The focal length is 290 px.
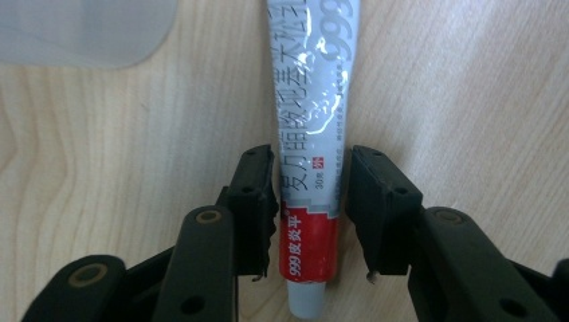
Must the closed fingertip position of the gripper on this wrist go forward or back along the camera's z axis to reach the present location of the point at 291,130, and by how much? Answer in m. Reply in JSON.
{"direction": "back", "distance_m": 0.029}

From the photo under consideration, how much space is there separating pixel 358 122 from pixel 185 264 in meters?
0.075

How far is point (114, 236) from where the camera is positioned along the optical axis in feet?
0.439

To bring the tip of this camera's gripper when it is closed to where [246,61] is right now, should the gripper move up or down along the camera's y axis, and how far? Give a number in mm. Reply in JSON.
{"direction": "up", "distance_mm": 43}

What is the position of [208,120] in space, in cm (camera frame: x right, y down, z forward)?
(-2.9, -1.6, 11.3)

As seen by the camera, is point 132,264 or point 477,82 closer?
point 477,82

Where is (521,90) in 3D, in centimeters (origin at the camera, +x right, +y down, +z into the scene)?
(7.8, -2.3, 9.5)

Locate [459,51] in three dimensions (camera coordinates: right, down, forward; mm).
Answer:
(58, -36, 94)

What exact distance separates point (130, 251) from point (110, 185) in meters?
0.033

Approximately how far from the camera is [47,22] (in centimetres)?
11.2

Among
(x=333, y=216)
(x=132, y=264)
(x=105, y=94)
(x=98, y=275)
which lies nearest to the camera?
(x=98, y=275)

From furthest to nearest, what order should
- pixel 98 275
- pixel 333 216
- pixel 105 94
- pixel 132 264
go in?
pixel 132 264
pixel 105 94
pixel 333 216
pixel 98 275

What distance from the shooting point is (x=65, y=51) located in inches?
4.48

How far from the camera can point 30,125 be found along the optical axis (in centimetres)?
12.5

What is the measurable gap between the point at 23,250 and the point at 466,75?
0.210 m

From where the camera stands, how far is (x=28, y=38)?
0.376 feet

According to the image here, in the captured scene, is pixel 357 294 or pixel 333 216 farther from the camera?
pixel 357 294

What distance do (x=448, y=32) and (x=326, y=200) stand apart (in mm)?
67

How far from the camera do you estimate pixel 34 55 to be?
0.116 meters

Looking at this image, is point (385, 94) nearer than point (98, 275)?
No

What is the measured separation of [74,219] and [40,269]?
39mm

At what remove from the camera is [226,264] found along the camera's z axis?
2.21 inches

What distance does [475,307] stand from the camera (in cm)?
4.6

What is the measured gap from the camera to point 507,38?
0.300 feet

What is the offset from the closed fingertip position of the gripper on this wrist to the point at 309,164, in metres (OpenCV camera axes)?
(-0.003, -0.006, -0.027)

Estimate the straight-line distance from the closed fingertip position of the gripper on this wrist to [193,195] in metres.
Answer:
0.050

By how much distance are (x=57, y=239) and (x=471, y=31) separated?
193 millimetres
